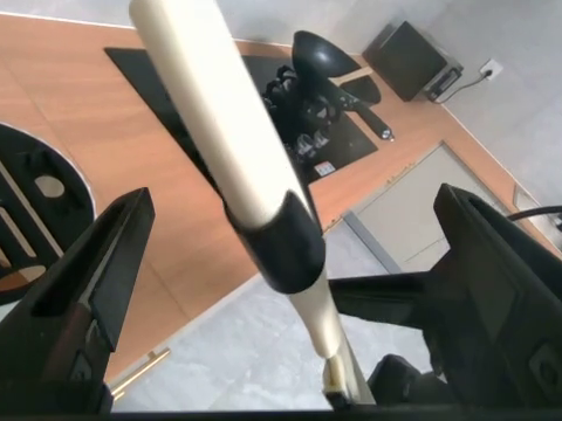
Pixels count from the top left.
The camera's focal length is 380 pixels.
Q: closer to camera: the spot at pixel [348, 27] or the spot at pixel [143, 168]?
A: The spot at pixel [143, 168], by the look of it.
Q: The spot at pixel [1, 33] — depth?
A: Approximately 0.58 m.
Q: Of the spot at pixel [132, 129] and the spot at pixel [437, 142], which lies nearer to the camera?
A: Going with the spot at pixel [132, 129].
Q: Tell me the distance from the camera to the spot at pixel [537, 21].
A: About 1.65 m from the camera.
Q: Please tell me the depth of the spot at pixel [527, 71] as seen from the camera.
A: Approximately 1.72 m.
